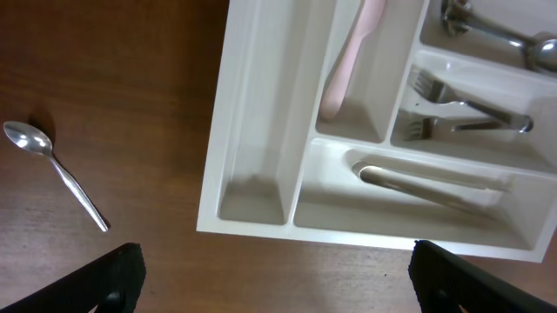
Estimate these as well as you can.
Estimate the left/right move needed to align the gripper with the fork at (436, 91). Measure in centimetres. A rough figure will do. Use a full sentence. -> To be in line with the fork at (436, 91), the fingertips should slide 18 cm right.
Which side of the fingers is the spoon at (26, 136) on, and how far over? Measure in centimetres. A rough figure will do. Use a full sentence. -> To be in line with the spoon at (26, 136), the fingertips should slide 24 cm left.
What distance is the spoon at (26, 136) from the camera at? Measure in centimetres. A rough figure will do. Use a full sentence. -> Measured from the camera, the spoon at (26, 136) is 26 cm away.
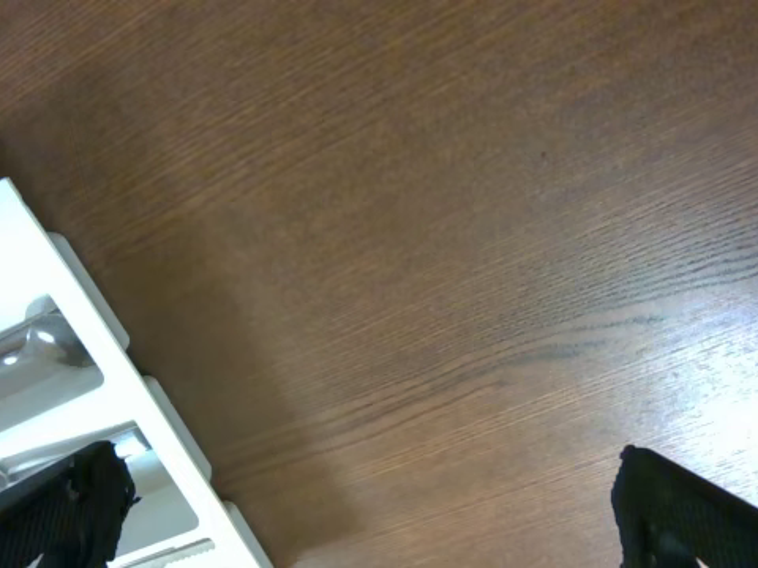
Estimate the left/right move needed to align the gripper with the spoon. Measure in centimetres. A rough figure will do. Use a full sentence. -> To be in line with the spoon, the fingertips should slide 22 cm left.
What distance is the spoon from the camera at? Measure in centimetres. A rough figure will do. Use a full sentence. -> Measured from the camera, the spoon is 34 cm away.
